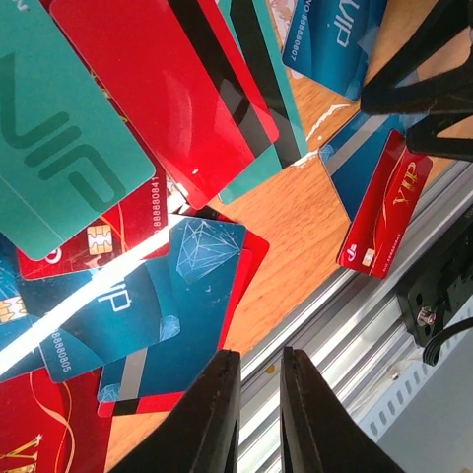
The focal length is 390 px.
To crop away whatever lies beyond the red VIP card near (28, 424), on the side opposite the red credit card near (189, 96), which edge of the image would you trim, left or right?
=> Left
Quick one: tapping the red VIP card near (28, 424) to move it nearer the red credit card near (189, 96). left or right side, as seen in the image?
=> Left
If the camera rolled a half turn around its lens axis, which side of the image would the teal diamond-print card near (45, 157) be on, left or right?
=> Right
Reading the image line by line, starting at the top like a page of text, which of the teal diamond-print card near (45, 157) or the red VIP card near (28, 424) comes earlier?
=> The teal diamond-print card
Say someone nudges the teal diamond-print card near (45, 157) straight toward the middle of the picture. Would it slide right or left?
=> Right
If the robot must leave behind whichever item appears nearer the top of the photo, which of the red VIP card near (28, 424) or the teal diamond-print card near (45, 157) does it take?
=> The red VIP card
